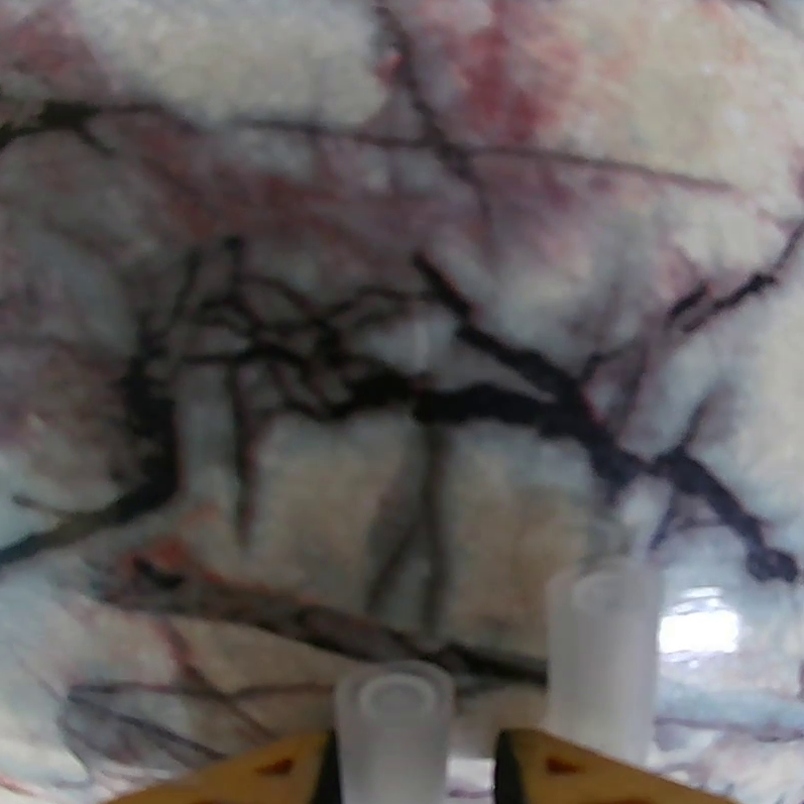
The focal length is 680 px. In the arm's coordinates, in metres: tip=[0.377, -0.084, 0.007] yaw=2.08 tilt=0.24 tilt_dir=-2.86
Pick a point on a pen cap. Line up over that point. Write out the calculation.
Pen cap: pixel (397, 707)
Going straight down, the gripper lands at: (386, 734)
Error right in the picture ≈ 0.000 m
Error up in the picture ≈ 0.009 m
Picture right, in the arm's axes = (cos(yaw), sin(yaw)) = (cos(2.08), sin(2.08)) = (-0.487, 0.873)
Picture up, in the arm's axes = (-sin(yaw), cos(yaw)) = (-0.873, -0.487)
Move = error right * picture right + error up * picture up = 0.000 * (-0.487, 0.873) + 0.009 * (-0.873, -0.487) = (-0.008, -0.004) m
New position = tip + move = (0.377, -0.084) + (-0.008, -0.004) = (0.369, -0.088) m
Length of the move = sqrt((-0.008)^2 + (-0.004)^2) = 0.009 m
Already lined up (within 0.02 m)? 0.009 < 0.02, so yes
